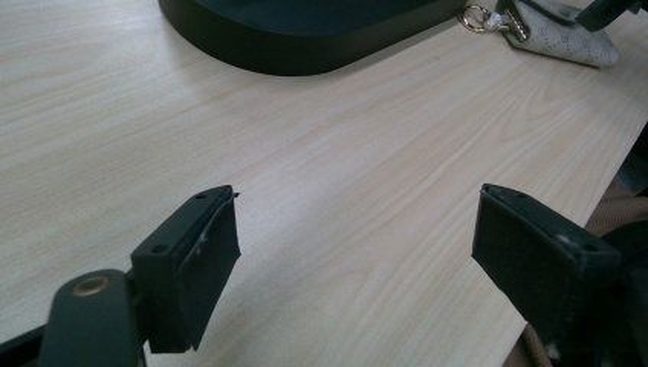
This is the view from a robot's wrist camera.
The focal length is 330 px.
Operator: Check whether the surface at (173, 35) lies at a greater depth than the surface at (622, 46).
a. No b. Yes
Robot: a. No
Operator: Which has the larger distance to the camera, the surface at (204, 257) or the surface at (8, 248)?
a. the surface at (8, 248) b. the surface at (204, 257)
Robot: a. the surface at (8, 248)
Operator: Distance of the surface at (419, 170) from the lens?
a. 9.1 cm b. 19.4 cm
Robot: b. 19.4 cm
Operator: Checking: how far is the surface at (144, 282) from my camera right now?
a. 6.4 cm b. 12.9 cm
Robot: a. 6.4 cm
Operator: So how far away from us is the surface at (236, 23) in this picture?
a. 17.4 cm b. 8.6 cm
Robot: a. 17.4 cm
